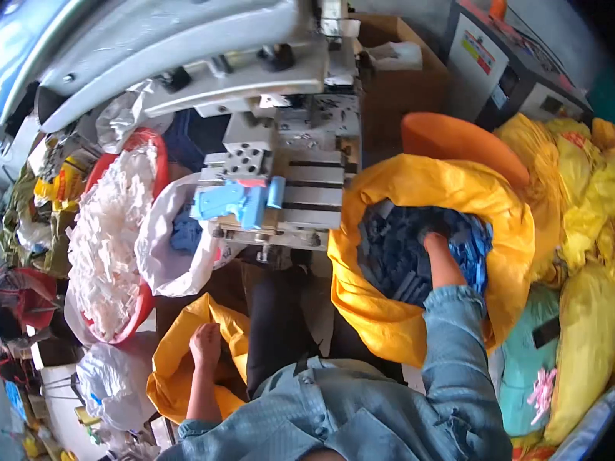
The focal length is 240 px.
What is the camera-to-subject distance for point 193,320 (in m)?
0.662

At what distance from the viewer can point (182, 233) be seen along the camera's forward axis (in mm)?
858

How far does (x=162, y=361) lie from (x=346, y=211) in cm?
69.2

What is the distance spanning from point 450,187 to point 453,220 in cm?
22.7

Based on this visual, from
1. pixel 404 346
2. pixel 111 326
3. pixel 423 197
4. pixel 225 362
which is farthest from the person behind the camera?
pixel 225 362

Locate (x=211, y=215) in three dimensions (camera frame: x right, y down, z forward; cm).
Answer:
(-13.5, -2.2, 31.5)

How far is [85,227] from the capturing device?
2.067 feet

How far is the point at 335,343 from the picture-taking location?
0.554 metres

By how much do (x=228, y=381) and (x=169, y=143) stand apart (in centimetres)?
121.9

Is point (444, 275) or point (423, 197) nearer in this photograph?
point (444, 275)

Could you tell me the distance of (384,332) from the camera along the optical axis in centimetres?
39.2

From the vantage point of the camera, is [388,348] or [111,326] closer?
[388,348]

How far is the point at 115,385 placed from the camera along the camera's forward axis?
44.0cm

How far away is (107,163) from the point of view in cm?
82.4

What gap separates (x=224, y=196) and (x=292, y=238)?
0.442ft

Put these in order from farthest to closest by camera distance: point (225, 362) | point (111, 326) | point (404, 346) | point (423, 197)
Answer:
1. point (225, 362)
2. point (111, 326)
3. point (423, 197)
4. point (404, 346)

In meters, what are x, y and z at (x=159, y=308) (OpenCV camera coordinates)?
(-0.592, 0.315, 0.783)

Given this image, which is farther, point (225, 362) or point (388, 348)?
point (225, 362)

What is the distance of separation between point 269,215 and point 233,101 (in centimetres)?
16.4

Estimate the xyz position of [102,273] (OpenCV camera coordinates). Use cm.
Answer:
(-77.1, 15.9, 63.5)

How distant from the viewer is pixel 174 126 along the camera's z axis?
3.186 feet

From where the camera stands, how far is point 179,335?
619 mm

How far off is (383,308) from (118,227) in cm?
90.3
